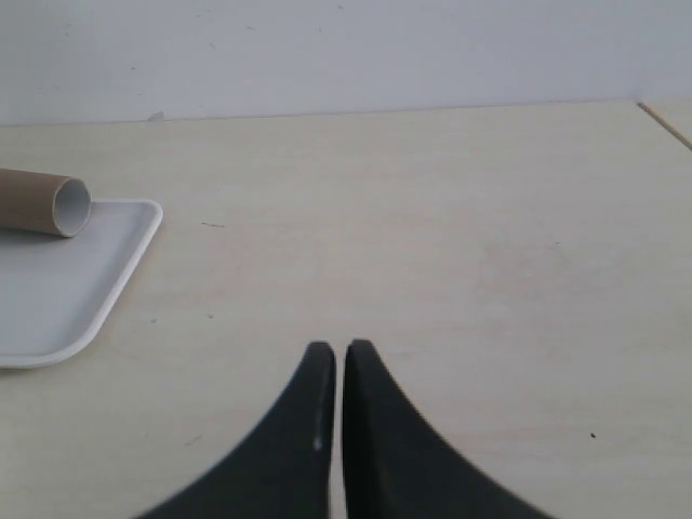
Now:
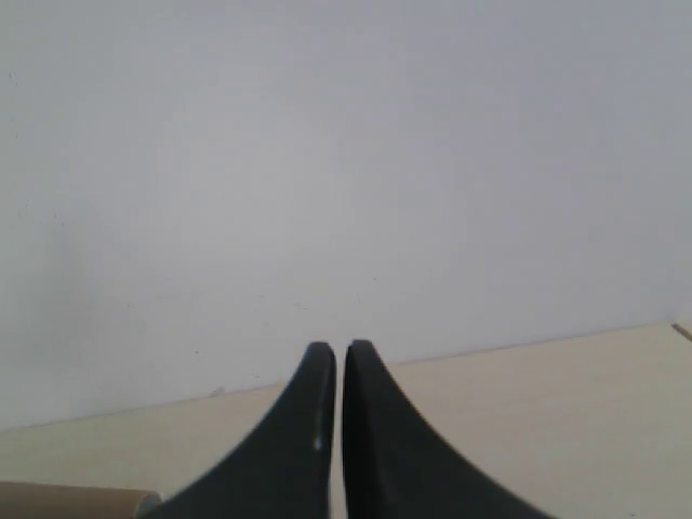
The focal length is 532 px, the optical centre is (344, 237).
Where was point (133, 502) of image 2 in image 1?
[57, 186]
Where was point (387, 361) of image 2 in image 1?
[343, 107]
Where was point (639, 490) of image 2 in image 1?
[572, 226]
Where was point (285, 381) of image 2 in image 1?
[232, 114]
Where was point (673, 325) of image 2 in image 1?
[638, 104]
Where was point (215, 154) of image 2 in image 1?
out of view
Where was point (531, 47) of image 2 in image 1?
out of view
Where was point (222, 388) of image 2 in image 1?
[162, 113]
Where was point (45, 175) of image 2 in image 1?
out of view
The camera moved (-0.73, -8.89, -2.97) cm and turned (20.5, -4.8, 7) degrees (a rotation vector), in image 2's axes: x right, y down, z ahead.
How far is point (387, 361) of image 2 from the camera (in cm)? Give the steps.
Same point in image 1: (343, 107)
Lens distortion: small
With the camera's turn undone = (343, 107) rotated by (-20.5, 4.8, -7) degrees = (384, 298)
Shift in y = 298 - 361 = -63 px
Pixels from centre = 298 - 237 = 61 px
Depth = (focal length * move down - pixels from centre * move ahead) / shift = (532 * (-8.89) - 61 * (-2.97)) / (-63) = (-4729.48 - (-181.17)) / (-63) = -4548.31 / (-63) = 72.2 cm
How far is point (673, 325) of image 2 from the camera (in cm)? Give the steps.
Same point in image 1: (638, 104)
Lens distortion: small
With the camera's turn undone = (638, 104) rotated by (-20.5, 4.8, -7) degrees = (680, 257)
Shift in y = 257 - 325 = -68 px
Pixels from centre = 257 - 237 = 20 px
Depth = (focal length * move down - pixels from centre * move ahead) / shift = (532 * (-8.89) - 20 * (-2.97)) / (-68) = (-4729.48 - (-59.4)) / (-68) = -4670.08 / (-68) = 68.7 cm
